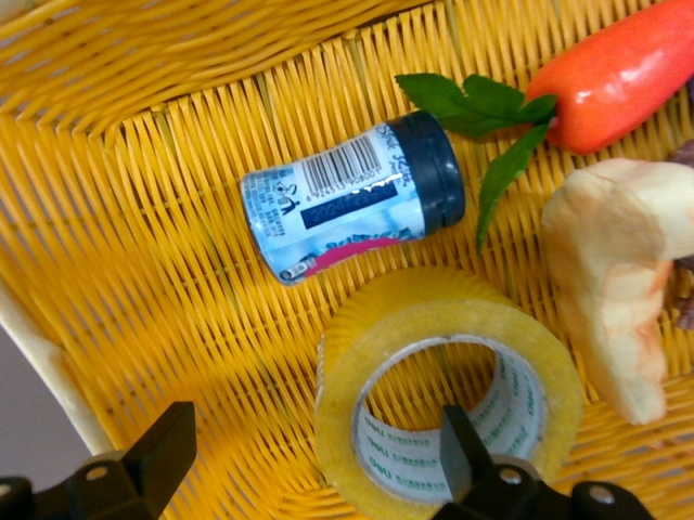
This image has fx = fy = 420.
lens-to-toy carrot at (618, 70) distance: 15.2 centimetres
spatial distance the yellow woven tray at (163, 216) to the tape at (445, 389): 16.6 centimetres
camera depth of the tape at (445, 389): 22.2 centimetres
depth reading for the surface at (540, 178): 19.4 centimetres
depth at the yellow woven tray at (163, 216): 19.2 centimetres
